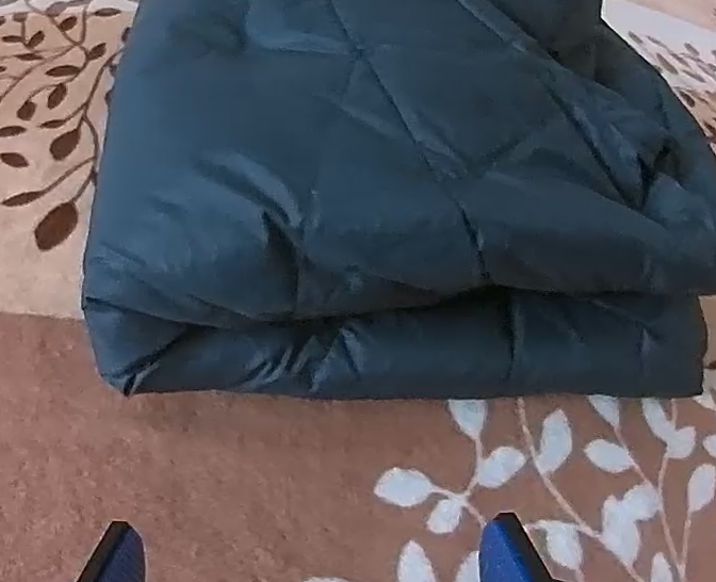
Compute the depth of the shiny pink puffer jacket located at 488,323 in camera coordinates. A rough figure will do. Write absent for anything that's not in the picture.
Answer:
absent
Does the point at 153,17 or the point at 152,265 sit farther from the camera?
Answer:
the point at 153,17
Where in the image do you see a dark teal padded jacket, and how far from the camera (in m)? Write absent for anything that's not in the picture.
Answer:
386,149, 0.21 m
